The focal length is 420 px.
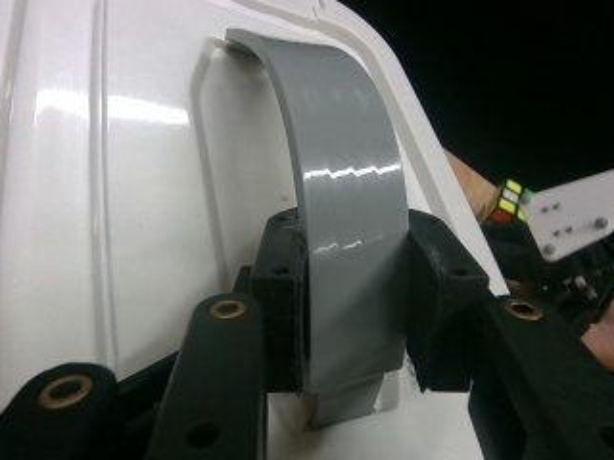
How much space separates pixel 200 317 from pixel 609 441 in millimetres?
56

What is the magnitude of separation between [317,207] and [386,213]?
0.052 ft

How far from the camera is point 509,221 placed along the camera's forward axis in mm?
355

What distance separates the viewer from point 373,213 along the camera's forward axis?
0.276ft

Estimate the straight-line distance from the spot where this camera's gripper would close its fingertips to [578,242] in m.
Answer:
0.212

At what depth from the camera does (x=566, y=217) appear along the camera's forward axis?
0.868 feet

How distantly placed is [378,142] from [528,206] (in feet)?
0.780

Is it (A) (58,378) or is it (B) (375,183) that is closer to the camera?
(A) (58,378)

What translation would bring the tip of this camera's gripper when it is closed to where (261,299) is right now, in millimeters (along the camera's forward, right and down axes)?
(-41, -19, 5)

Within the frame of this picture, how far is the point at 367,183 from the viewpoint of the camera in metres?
0.085

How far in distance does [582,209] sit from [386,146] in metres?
0.235

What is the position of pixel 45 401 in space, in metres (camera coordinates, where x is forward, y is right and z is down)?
(0.052, -0.033, 0.021)

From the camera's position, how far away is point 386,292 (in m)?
0.086

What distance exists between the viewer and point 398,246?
0.086m

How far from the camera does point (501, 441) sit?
0.062m

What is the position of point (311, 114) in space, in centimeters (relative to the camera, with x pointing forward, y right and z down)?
(8.6, 0.1, -2.4)

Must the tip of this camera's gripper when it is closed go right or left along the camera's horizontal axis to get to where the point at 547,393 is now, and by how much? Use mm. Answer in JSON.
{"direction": "right", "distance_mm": 19}

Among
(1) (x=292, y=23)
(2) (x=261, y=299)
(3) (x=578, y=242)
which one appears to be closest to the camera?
(2) (x=261, y=299)

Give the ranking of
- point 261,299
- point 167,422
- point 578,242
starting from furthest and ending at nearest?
point 578,242
point 261,299
point 167,422

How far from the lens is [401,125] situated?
0.184 metres

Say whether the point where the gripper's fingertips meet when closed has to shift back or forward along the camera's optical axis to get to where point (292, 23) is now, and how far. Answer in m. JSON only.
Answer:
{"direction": "forward", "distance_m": 0.078}

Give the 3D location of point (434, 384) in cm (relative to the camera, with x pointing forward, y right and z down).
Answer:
(7.7, 2.4, 2.9)

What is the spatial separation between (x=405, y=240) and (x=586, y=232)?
22.7cm

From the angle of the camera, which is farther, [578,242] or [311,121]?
[578,242]

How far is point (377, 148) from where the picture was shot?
8.8 centimetres

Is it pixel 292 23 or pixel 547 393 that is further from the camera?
pixel 292 23
